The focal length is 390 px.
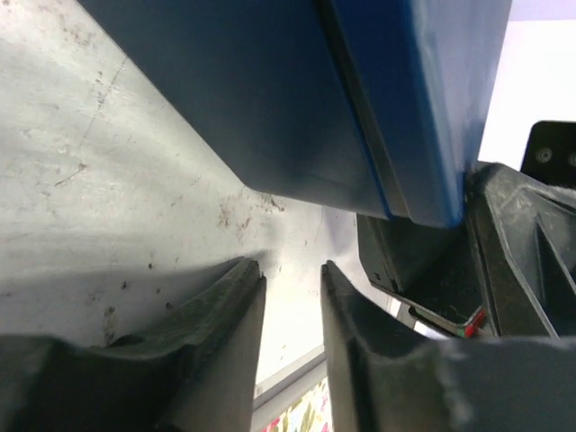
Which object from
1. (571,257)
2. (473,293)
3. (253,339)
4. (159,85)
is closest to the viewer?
(159,85)

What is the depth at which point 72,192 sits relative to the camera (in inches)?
3.35

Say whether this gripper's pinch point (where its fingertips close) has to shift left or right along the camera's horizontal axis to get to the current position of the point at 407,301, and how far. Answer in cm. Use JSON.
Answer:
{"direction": "right", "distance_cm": 5.9}

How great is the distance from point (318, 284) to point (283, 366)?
4.6 centimetres

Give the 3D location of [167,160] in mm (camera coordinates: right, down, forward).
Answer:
(-32, -15, 106)

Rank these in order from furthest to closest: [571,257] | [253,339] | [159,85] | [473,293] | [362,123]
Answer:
1. [473,293]
2. [571,257]
3. [253,339]
4. [159,85]
5. [362,123]

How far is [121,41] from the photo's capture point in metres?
0.086

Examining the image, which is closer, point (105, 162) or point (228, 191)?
point (105, 162)

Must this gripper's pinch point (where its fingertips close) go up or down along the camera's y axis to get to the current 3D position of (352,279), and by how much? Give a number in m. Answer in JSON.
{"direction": "down", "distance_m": 0.024}

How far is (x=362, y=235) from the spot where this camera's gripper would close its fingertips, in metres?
0.049

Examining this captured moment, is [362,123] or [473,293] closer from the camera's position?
[362,123]

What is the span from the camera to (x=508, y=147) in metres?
0.694

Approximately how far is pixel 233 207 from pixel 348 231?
118 millimetres

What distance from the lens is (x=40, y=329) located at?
0.085 metres

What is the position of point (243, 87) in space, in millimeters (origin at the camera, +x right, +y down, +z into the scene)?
(-9, -27, 84)

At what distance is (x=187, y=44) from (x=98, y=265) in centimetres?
5.5

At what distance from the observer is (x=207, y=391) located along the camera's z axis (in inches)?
2.83

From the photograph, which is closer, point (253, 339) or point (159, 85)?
point (159, 85)

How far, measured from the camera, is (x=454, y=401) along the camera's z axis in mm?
30

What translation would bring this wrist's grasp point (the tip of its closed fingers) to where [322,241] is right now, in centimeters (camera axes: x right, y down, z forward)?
(1.9, -0.5, 5.7)

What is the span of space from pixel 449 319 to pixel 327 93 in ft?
0.442

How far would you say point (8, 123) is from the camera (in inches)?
2.83

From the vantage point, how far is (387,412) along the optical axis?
0.049 m

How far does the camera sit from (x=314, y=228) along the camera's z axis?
19.5 cm

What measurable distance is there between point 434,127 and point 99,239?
0.078 m

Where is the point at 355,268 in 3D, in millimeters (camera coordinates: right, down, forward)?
(46, 36, 264)

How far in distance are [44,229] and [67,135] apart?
0.020 metres
